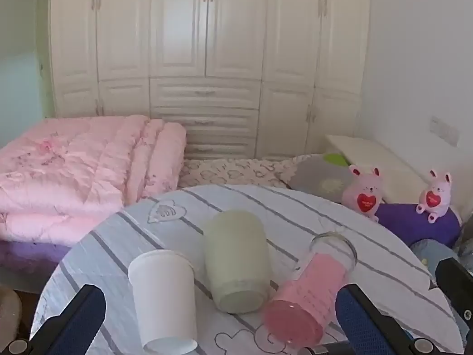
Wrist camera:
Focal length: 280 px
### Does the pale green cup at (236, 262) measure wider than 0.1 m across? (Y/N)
N

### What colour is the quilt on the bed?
The quilt on the bed is pink.

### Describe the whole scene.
A round table covered with a light striped cloth holds a white cup, a pale green cup and a pink cup, with dark gripper fingers at the lower edge of the view. Behind it are a bed with a pink quilt and a wall of white cabinets. Two pink toy figures with red hearts sit to the right.

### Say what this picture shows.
It shows three cups on a round table with a striped cloth, in a bedroom with a bed and white cabinets behind.

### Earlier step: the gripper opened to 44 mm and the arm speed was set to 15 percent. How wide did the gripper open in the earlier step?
The gripper opened to 44 mm.

